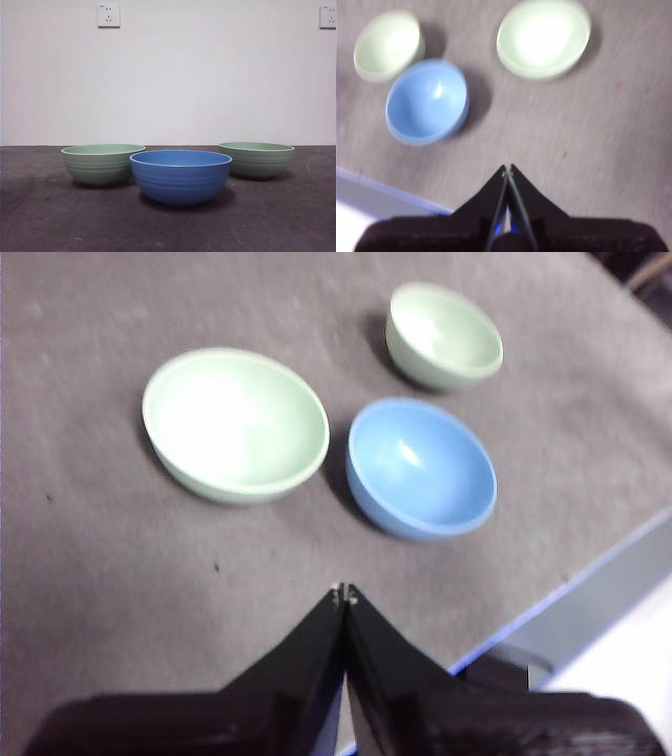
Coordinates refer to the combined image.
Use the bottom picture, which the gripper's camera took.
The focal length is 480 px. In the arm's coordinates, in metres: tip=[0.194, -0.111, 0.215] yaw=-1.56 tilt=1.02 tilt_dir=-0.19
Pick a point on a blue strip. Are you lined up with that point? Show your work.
Blue strip: at (546, 604)
Spot straight below the gripper: (239, 744)
Offset right in the image ≈ 0.273 m
Offset up in the image ≈ 0.137 m
Image right, in the arm's axes = (cos(yaw), sin(yaw)) = (cos(-1.56), sin(-1.56)) = (0.011, -1.000)
Image up, in the arm's axes = (-sin(yaw), cos(yaw)) = (1.000, 0.011)
Move = offset right × image right + offset up × image up = 0.273 × (0.011, -1.000) + 0.137 × (1.000, 0.011) = (0.140, -0.271) m
Target = tip + move = (0.194, -0.111) + (0.140, -0.271) = (0.334, -0.382) m
Length of the move = √(0.140² + (-0.271)²) = 0.305 m
Lined up (within 0.02 m)? 0.305 ≥ 0.02, so no
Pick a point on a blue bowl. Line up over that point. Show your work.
Blue bowl: at (421, 467)
Spot straight below the gripper: (239, 744)
Offset right in the image ≈ 0.142 m
Offset up in the image ≈ 0.247 m
Image right, in the arm's axes = (cos(yaw), sin(yaw)) = (cos(-1.56), sin(-1.56)) = (0.011, -1.000)
Image up, in the arm's axes = (-sin(yaw), cos(yaw)) = (1.000, 0.011)
Move = offset right × image right + offset up × image up = 0.142 × (0.011, -1.000) + 0.247 × (1.000, 0.011) = (0.249, -0.139) m
Target = tip + move = (0.194, -0.111) + (0.249, -0.139) = (0.443, -0.250) m
Length of the move = √(0.249² + (-0.139)²) = 0.285 m
Lined up before the move (within 0.02 m)? 0.285 ≥ 0.02, so no
